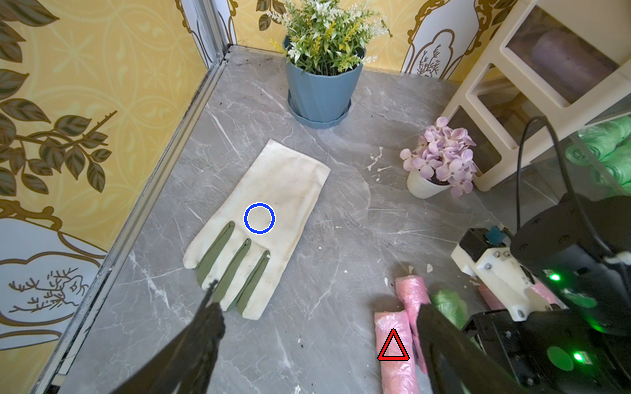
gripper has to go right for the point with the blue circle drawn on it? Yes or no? no
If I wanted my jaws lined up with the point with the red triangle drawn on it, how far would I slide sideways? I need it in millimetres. right: 90 mm
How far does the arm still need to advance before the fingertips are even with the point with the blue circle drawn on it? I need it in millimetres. 227 mm
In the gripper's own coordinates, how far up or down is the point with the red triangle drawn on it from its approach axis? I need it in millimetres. down: 183 mm
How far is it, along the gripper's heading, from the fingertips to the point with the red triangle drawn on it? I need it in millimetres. 95 mm
